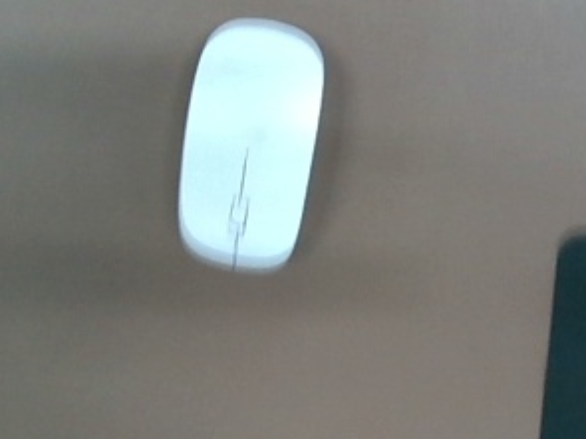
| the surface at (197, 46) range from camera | 36.2cm |
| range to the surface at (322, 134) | 36.7cm |
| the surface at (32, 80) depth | 37.3cm |
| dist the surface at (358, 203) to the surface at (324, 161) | 2.6cm |
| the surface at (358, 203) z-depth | 37.3cm |
